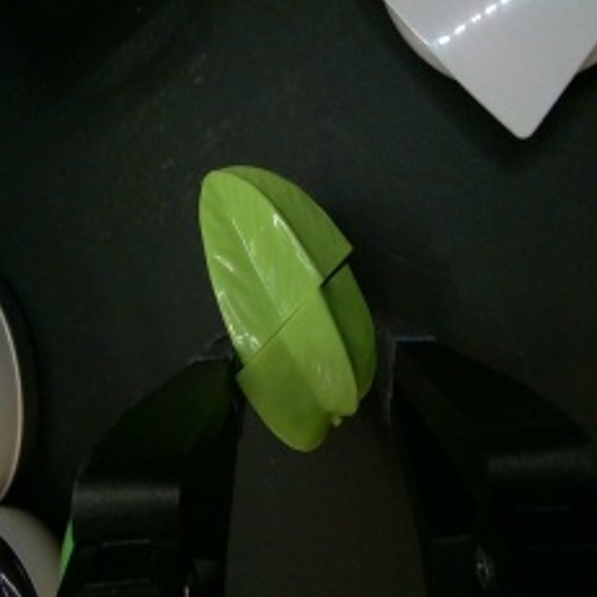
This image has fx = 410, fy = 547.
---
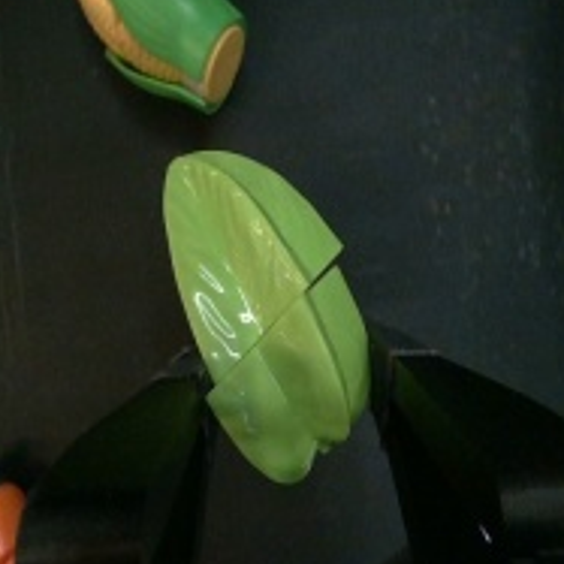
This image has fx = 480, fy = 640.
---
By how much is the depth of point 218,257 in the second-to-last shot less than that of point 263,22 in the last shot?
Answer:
3.5 in
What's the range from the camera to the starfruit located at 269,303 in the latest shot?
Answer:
4.2 in
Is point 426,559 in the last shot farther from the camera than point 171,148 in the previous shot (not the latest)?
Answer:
no
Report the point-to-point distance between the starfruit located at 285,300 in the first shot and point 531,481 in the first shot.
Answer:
2.4 in
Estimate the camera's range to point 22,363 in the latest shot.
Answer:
7.9 in
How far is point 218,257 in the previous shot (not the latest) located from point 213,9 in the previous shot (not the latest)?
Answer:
4.1 in
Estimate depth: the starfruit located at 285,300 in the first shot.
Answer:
4.2 in
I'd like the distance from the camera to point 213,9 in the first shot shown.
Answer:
6.7 in
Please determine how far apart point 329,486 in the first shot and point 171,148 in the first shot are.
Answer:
5.2 in
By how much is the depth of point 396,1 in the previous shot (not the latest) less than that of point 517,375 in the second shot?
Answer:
2.7 in
